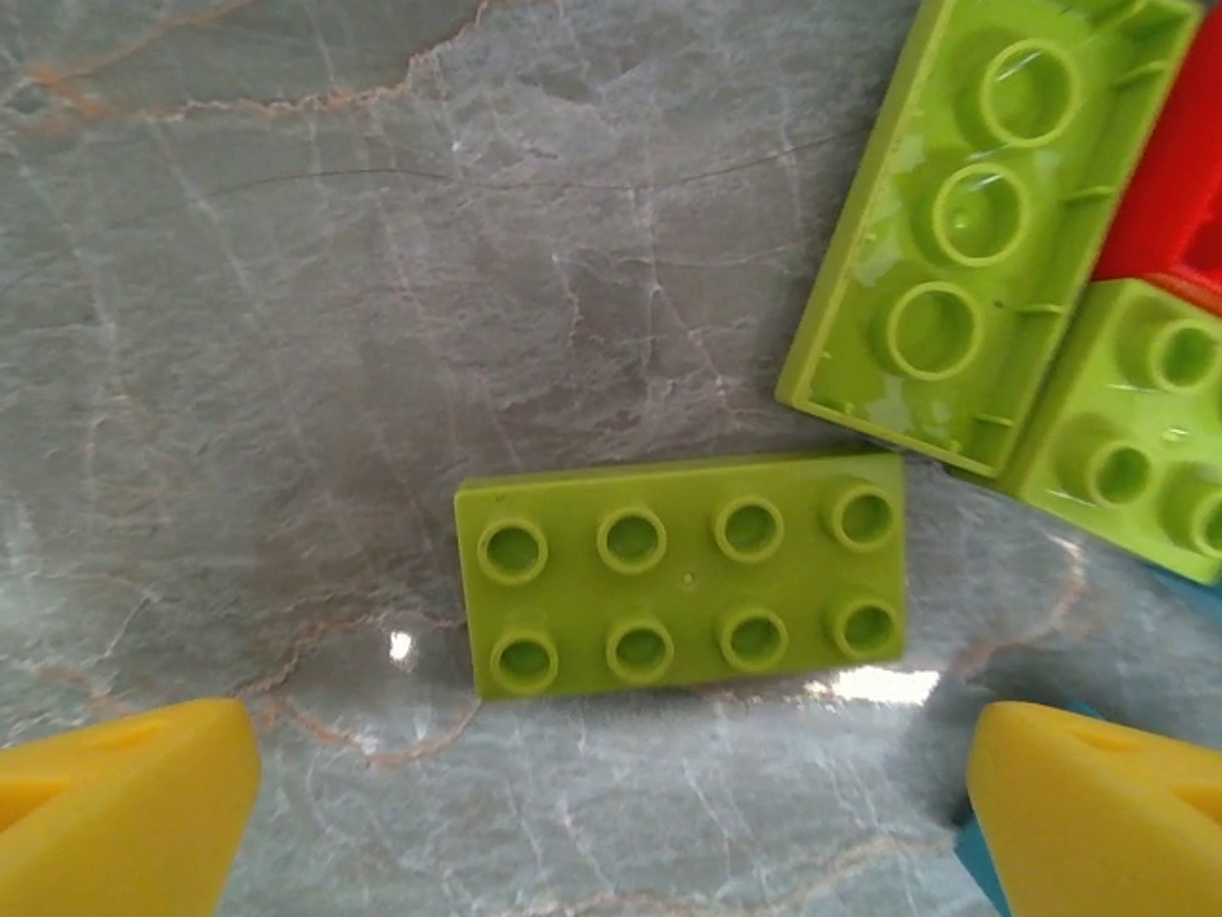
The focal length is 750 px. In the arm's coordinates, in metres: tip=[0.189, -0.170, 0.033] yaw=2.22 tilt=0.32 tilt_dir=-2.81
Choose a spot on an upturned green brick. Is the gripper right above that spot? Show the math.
Upturned green brick: at (993, 211)
Spot straight below the gripper: (602, 691)
Error right in the picture: about 0.055 m
Error up in the picture: about 0.065 m
Picture right, in the arm's axes = (cos(yaw), sin(yaw)) = (cos(2.22), sin(2.22)) = (-0.605, 0.797)
Picture up, in the arm's axes = (-sin(yaw), cos(yaw)) = (-0.797, -0.605)
Move = error right * picture right + error up * picture up = 0.055 * (-0.605, 0.797) + 0.065 * (-0.797, -0.605) = (-0.085, 0.005) m
Goal = tip + move = (0.189, -0.170) + (-0.085, 0.005) = (0.104, -0.165) m
Distance to move = sqrt((-0.085)^2 + 0.005^2) = 0.085 m
Lined up (within 0.02 m)? 0.085 >= 0.02, so no
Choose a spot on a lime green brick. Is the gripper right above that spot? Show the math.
Lime green brick: at (684, 598)
Spot straight below the gripper: (602, 691)
Error right in the picture: about 0.012 m
Error up in the picture: about 0.012 m
Picture right, in the arm's axes = (cos(yaw), sin(yaw)) = (cos(2.22), sin(2.22)) = (-0.605, 0.797)
Picture up, in the arm's axes = (-sin(yaw), cos(yaw)) = (-0.797, -0.605)
Move = error right * picture right + error up * picture up = 0.012 * (-0.605, 0.797) + 0.012 * (-0.797, -0.605) = (-0.017, 0.002) m
Goal = tip + move = (0.189, -0.170) + (-0.017, 0.002) = (0.172, -0.168) m
Distance to move = sqrt((-0.017)^2 + 0.002^2) = 0.017 m
Lined up (within 0.02 m)? 0.017 < 0.02, so yes
